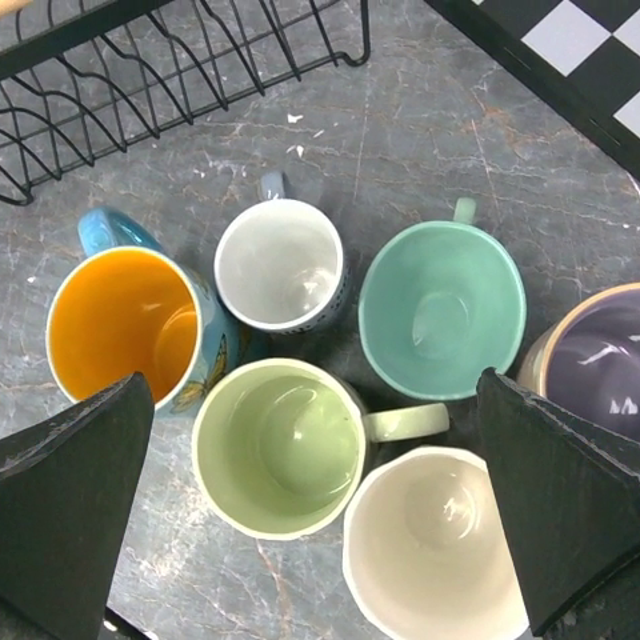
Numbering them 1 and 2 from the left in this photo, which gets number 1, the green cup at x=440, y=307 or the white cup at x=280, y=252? The white cup
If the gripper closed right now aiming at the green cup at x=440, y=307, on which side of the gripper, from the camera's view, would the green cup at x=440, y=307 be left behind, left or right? Right
